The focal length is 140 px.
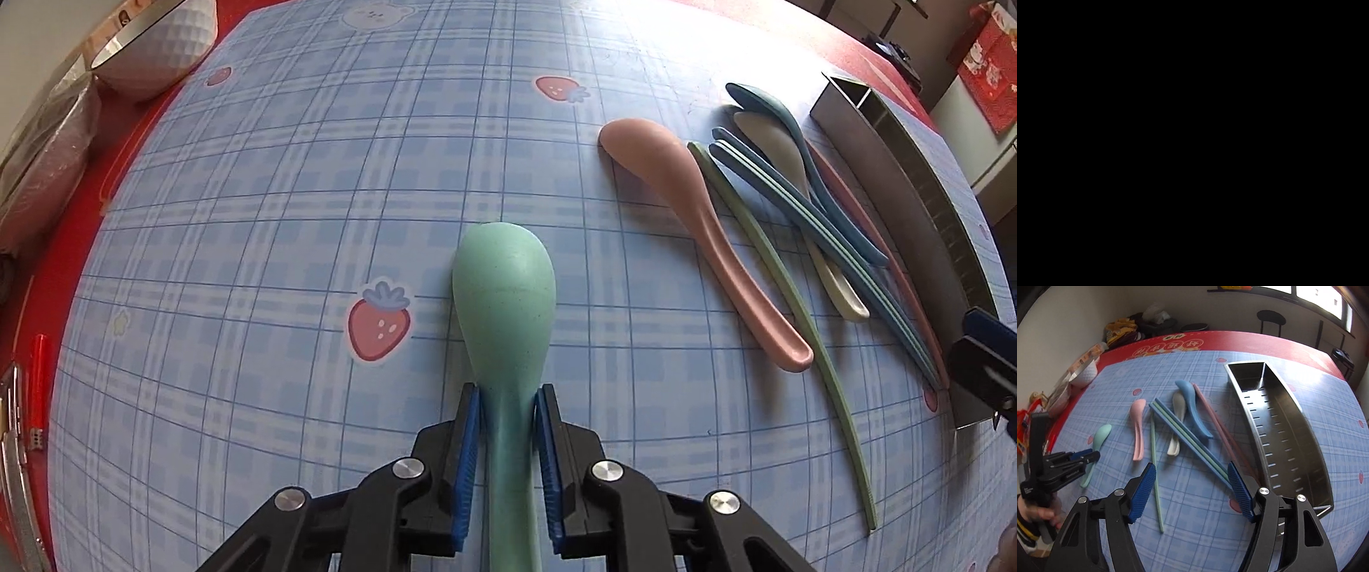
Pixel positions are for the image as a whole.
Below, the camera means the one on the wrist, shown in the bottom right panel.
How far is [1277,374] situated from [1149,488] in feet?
0.853

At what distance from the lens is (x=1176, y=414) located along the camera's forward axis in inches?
8.95

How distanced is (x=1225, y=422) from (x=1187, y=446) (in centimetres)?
7.1

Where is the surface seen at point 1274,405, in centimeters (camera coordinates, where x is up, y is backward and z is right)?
(4.7, -20.7, 14.9)

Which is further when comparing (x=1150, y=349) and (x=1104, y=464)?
(x=1150, y=349)

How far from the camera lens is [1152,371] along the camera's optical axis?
33.7 cm

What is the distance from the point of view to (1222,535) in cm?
12.9

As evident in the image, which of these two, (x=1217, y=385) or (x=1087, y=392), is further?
(x=1087, y=392)

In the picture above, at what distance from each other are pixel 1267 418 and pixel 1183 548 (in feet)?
0.759

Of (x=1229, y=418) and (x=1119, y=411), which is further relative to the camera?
(x=1119, y=411)

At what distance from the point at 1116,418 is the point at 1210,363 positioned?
25.7 centimetres

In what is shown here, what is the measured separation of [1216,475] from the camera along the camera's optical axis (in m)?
0.168

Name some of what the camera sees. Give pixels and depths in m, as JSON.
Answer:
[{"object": "utensil tray", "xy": [1287, 427], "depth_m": 0.182}]

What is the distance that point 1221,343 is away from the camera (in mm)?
361

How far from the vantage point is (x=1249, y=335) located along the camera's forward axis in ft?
1.251

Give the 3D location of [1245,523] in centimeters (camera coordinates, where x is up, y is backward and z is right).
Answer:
(-11.4, -13.1, 6.9)

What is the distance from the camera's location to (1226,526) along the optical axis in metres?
0.135

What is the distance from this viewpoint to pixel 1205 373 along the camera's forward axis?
0.287 metres
